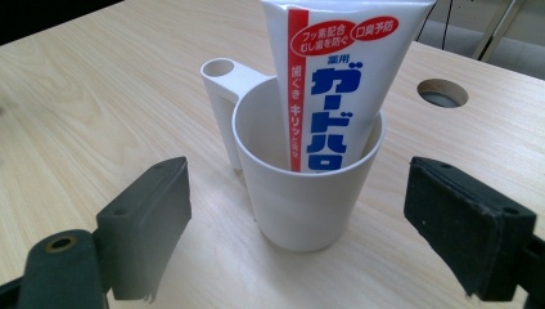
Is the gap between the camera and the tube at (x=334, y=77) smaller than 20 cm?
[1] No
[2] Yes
[2] Yes
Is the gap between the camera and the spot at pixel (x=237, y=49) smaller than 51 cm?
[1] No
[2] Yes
[2] Yes
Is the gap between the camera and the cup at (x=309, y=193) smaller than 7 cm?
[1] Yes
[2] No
[2] No
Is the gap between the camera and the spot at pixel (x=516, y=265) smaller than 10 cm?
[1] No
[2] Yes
[2] Yes
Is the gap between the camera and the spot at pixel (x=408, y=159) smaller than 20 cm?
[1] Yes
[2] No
[2] No
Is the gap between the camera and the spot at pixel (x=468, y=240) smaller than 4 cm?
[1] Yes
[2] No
[2] No
